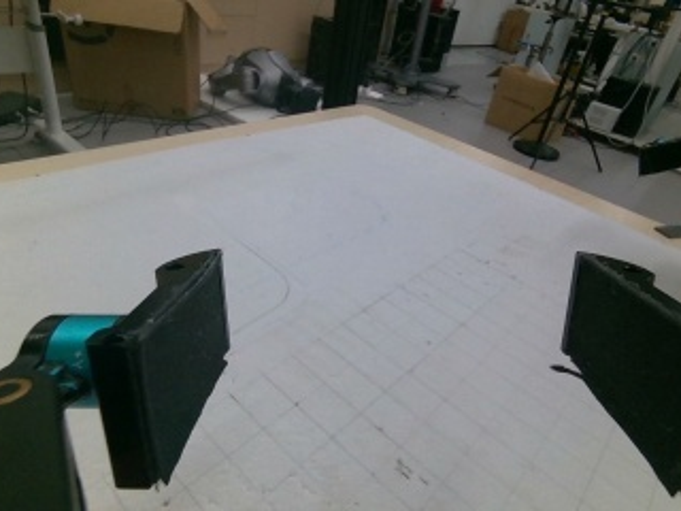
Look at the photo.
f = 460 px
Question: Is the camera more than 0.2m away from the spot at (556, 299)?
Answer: Yes.

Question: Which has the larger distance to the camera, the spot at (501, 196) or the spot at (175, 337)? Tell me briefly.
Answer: The spot at (501, 196).

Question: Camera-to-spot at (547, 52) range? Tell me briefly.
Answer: Close to 3.55m.

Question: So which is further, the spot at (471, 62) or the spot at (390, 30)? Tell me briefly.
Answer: The spot at (471, 62) is deeper.

